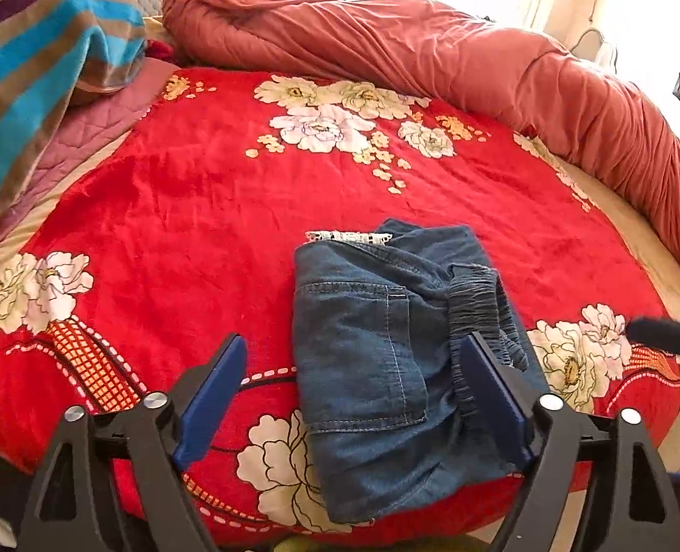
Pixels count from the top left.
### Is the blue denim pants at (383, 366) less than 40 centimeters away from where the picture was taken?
yes

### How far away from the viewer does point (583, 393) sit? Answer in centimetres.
21.5 centimeters

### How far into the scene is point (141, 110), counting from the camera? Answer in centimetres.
42.3 centimeters

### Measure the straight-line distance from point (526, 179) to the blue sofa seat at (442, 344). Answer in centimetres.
I can't see the blue sofa seat here.

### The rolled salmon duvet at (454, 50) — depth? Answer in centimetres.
54.5 centimeters

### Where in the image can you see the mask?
No mask in view, so I can't say.

